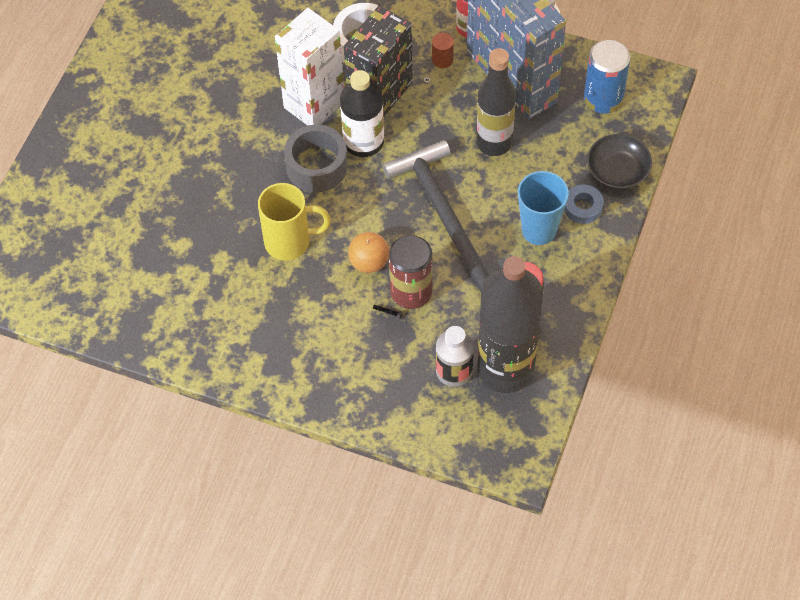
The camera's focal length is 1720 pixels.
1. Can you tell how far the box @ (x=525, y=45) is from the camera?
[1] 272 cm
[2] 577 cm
1
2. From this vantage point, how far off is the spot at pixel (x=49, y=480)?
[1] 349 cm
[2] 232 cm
1
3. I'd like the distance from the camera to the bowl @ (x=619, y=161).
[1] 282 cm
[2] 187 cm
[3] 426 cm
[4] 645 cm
1
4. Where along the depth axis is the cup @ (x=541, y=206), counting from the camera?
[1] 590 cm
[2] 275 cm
2
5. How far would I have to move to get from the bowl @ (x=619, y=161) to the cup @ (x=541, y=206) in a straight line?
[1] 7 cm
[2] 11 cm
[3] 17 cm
3
